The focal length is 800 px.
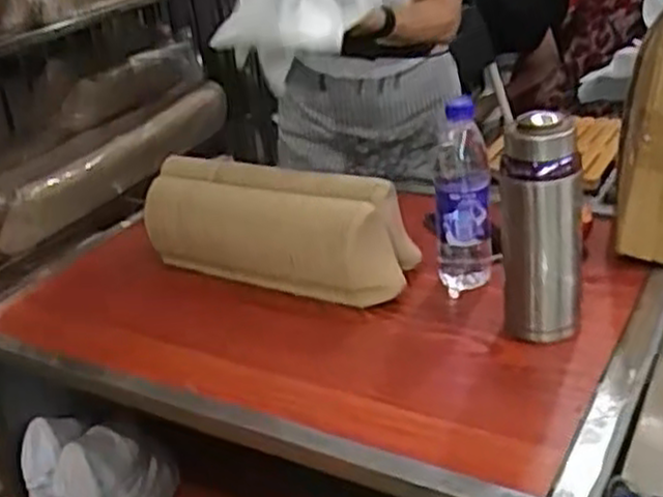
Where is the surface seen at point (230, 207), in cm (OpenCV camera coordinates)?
(-13.3, -5.4, 104.2)

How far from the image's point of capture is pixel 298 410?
84.2 centimetres

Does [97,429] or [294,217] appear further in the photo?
[97,429]

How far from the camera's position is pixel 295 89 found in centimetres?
147.9

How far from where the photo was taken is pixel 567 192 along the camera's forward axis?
798mm

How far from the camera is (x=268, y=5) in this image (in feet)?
3.543

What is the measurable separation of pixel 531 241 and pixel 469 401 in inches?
6.98

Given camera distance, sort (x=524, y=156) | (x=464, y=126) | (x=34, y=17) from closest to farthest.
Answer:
(x=524, y=156) → (x=464, y=126) → (x=34, y=17)

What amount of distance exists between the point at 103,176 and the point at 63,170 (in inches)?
9.21

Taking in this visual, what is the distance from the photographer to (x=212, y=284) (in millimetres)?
1080

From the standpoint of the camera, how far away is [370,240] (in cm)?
94.2

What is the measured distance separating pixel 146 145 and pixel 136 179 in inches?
3.69

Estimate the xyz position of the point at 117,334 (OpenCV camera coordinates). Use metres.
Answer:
(-0.270, 0.109, 0.998)

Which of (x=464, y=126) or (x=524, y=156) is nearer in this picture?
(x=524, y=156)

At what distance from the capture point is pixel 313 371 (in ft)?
2.808

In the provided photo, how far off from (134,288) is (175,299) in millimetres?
73

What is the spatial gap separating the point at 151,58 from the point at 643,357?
1713mm

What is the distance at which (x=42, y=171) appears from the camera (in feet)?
5.604

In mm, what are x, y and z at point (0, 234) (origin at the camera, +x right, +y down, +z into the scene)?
(-743, -31, 1755)

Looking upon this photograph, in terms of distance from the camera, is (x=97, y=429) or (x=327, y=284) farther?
(x=97, y=429)

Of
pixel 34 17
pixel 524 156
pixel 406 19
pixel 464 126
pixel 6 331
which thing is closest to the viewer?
pixel 524 156

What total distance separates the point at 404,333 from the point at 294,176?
10.27 inches

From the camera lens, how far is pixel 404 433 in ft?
2.614
